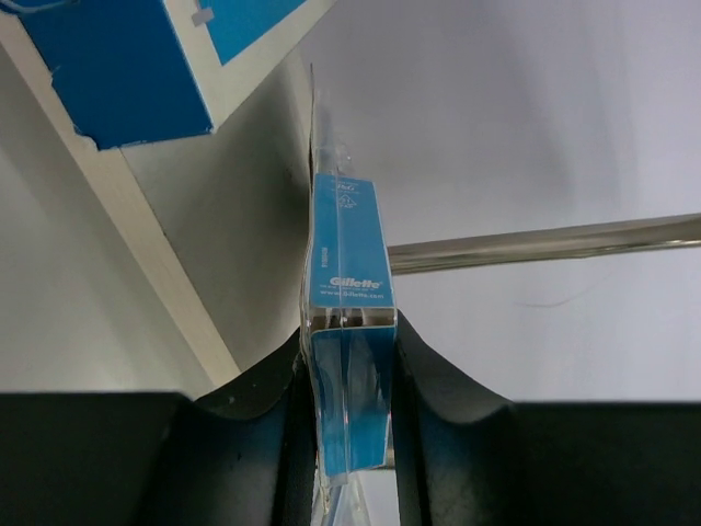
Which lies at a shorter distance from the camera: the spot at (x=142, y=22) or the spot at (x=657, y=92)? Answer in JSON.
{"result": "spot at (x=142, y=22)"}

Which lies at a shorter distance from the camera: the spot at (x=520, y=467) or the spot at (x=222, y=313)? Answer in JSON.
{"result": "spot at (x=520, y=467)"}

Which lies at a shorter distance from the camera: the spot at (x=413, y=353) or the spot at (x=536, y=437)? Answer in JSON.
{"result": "spot at (x=536, y=437)"}

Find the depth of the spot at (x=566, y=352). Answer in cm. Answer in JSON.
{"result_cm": 45.0}

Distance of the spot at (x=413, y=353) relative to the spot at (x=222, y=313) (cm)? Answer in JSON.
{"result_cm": 8.7}

